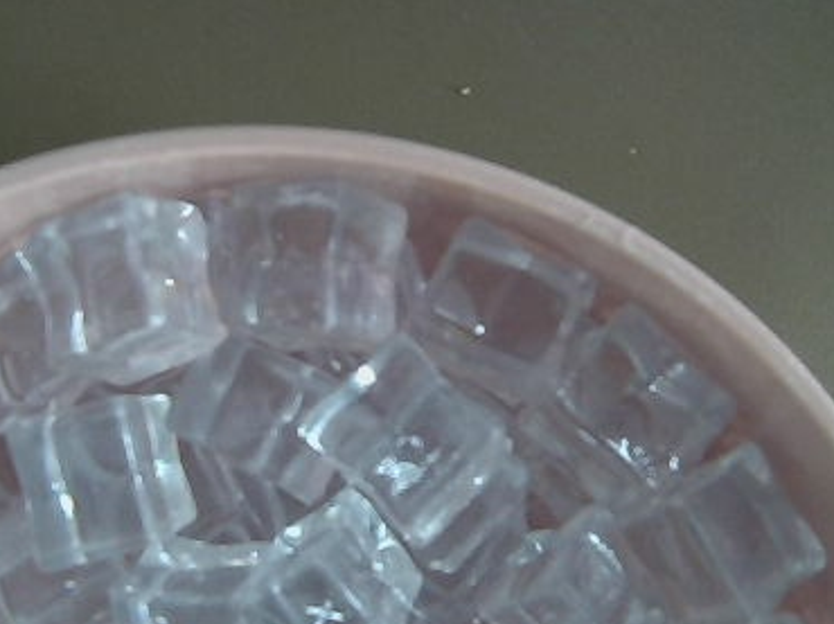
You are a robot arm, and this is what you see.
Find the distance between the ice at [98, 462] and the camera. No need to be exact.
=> ~7 inches
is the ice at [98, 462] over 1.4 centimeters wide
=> yes
